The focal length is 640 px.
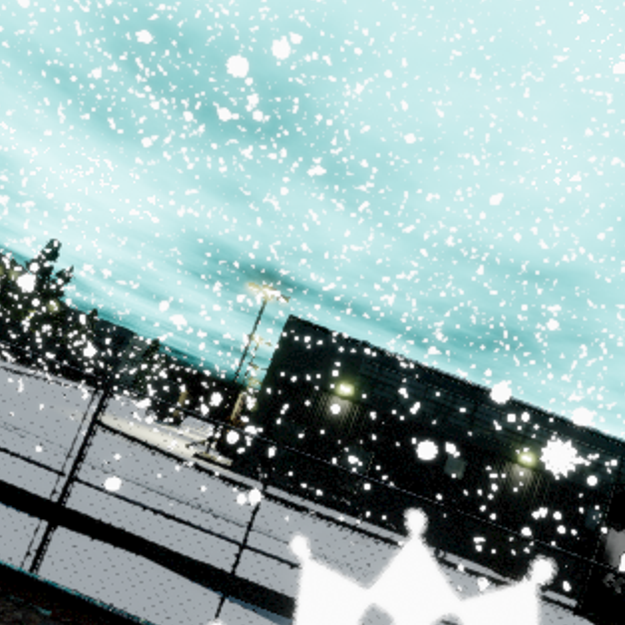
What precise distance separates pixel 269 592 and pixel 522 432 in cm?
2498

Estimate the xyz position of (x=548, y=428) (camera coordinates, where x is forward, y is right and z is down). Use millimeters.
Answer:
(31178, 11569, 5908)

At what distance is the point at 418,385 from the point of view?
102 ft

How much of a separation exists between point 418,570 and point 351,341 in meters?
30.8

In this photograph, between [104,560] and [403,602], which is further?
[104,560]

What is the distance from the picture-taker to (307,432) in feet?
98.4

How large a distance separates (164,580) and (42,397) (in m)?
31.0

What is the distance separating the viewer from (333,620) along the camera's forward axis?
23cm

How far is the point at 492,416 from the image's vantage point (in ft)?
102

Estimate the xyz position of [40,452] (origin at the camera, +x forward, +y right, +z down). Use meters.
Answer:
(13.40, -5.83, 3.09)

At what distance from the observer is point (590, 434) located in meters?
31.3

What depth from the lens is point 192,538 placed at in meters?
10.3

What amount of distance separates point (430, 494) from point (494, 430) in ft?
14.7

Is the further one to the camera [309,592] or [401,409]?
[401,409]

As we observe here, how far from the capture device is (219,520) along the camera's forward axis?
13.4 m

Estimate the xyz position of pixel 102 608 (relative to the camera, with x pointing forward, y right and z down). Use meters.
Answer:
(5.07, -1.72, 2.46)

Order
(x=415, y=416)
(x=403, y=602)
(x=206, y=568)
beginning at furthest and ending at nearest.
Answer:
(x=415, y=416) → (x=206, y=568) → (x=403, y=602)

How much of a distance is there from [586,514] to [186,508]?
24.2 m

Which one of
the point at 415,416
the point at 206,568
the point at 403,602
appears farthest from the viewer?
the point at 415,416

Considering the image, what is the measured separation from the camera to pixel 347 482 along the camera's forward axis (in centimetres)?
2986

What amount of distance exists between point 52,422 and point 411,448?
1617 cm

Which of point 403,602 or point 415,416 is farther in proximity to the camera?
point 415,416

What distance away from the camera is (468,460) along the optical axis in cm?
3048
